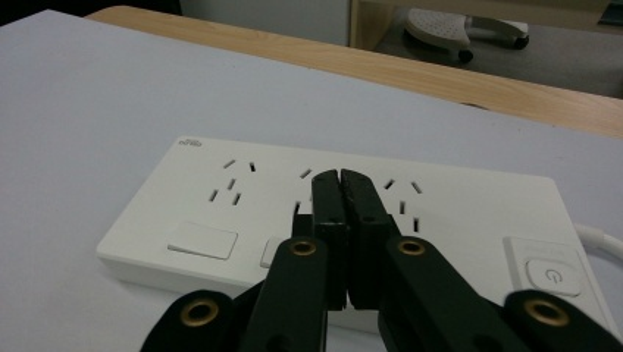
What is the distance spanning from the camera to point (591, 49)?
1.581 metres

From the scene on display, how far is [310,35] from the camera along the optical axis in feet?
4.514

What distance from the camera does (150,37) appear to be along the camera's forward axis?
36.2 centimetres

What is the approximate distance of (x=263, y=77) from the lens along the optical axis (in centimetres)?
28.9

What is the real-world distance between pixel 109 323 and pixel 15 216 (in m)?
0.106

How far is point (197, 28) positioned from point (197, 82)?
0.607 ft

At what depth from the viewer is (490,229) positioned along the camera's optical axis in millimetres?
142

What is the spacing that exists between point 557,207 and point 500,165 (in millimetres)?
58

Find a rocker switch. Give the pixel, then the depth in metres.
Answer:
[200, 242], 0.143 metres

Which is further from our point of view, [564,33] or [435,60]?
[564,33]

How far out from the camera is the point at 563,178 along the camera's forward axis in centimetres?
19.3

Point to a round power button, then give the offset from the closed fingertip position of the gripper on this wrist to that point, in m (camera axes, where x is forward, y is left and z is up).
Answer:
(548,273), offset (0.012, -0.085, -0.030)

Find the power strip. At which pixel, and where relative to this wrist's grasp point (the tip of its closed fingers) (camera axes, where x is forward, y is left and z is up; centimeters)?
(213, 210), offset (4.3, 5.6, -0.8)

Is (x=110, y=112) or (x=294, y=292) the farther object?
(x=110, y=112)

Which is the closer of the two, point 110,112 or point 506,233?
point 506,233

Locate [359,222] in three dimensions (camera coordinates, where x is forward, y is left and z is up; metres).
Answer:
(0.079, -0.012, -0.011)

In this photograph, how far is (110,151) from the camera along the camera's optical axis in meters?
0.227

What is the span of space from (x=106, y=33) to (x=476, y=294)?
0.460 m

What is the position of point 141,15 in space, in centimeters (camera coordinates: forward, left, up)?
(46.6, 24.8, 23.9)

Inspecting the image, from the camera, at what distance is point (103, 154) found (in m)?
0.225
